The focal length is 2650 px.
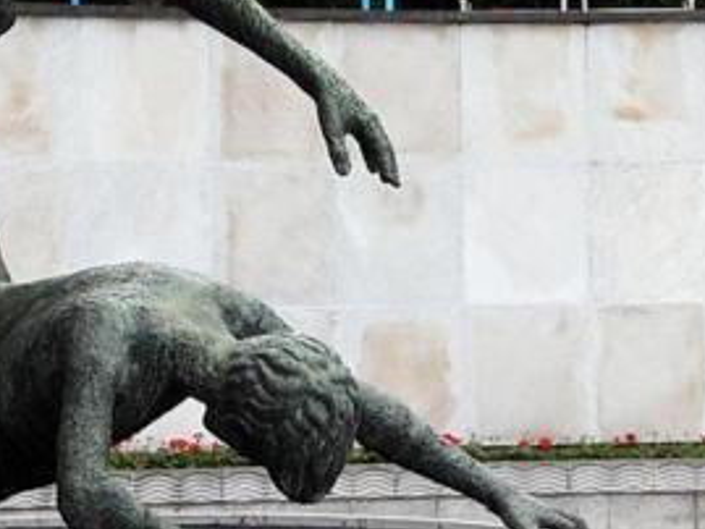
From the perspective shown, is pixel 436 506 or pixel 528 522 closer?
pixel 528 522

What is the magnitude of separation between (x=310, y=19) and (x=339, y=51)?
0.90 ft

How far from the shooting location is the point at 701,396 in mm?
17087

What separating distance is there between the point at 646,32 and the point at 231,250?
3046 mm

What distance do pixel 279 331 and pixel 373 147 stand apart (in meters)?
0.74

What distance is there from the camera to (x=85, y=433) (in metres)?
6.77

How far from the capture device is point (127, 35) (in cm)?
1668

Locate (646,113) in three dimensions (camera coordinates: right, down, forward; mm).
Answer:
(1897, -974, 17165)

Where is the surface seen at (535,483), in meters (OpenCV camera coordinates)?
(1.11, 1.33, 16.09)

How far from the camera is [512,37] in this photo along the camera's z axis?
17140 mm

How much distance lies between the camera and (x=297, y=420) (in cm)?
692

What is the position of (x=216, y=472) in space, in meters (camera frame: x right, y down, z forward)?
(-0.80, 1.23, 15.60)

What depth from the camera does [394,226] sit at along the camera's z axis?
1696 cm

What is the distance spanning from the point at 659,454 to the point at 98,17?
174 inches

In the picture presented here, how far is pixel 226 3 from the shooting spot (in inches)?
301

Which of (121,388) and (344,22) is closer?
(121,388)

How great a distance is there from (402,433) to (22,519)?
3.77m

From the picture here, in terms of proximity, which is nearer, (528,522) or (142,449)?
(528,522)

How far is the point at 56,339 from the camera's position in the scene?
691cm

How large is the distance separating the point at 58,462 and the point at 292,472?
636 millimetres

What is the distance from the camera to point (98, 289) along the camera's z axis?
23.0 feet
